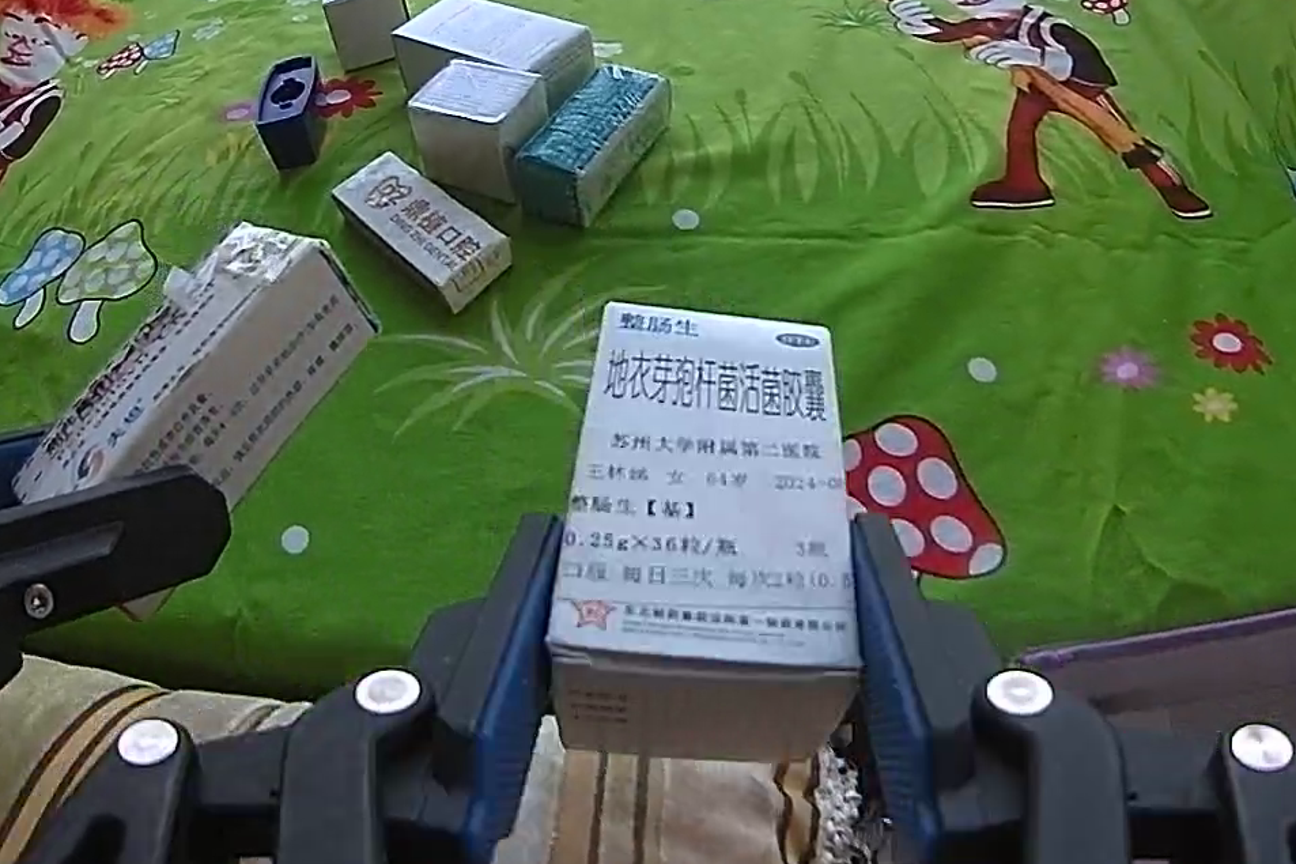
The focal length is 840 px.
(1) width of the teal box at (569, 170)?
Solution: 4 cm
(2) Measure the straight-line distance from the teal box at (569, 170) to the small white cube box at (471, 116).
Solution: 4 cm
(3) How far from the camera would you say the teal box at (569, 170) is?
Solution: 29 cm
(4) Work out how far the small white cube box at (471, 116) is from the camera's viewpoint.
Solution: 29 cm
